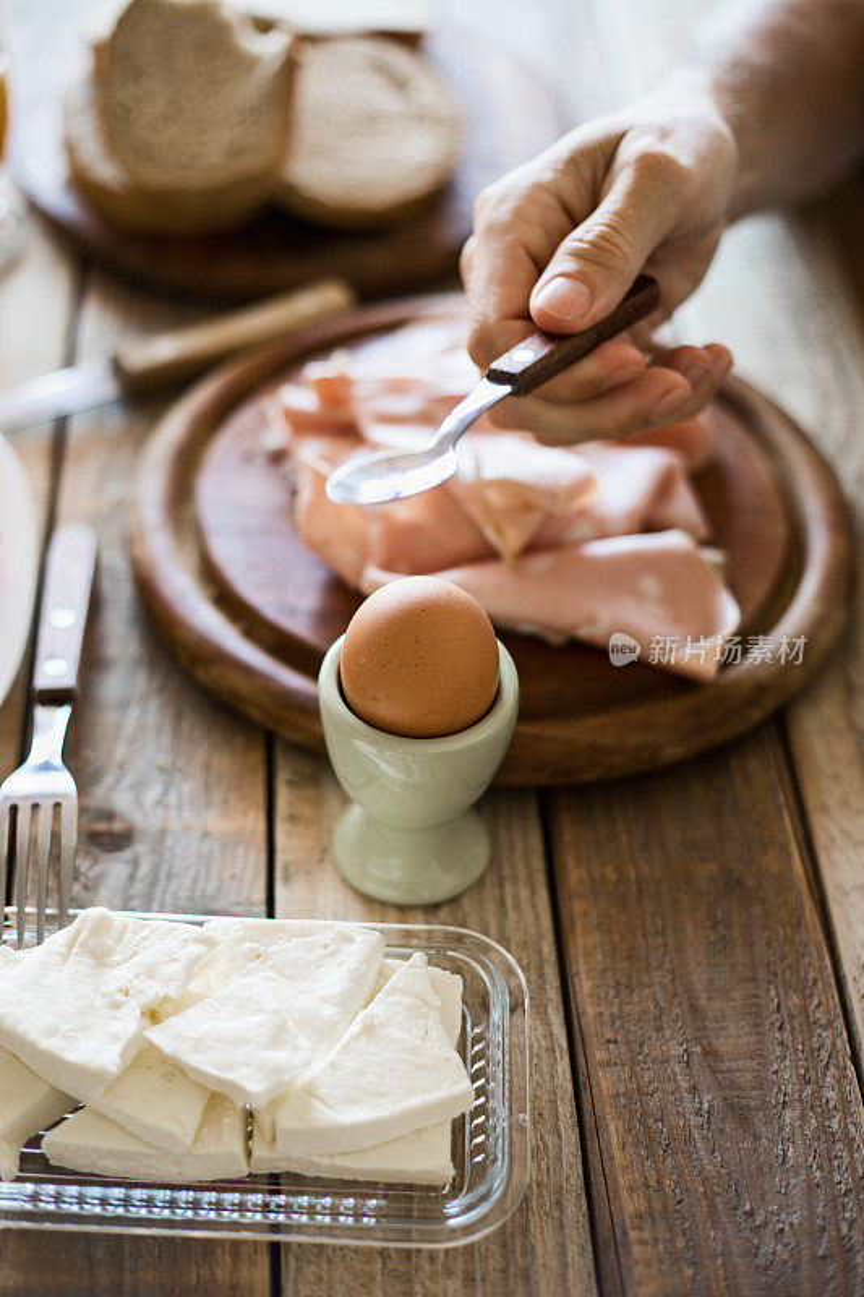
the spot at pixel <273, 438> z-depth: 71.2 cm.
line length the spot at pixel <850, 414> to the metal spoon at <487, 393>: 23.1 cm.
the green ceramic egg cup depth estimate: 56.2 cm.
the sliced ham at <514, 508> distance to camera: 63.8 cm.
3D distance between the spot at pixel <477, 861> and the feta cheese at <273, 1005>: 10.7 cm.
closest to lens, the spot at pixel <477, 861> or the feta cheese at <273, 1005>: The feta cheese at <273, 1005>.
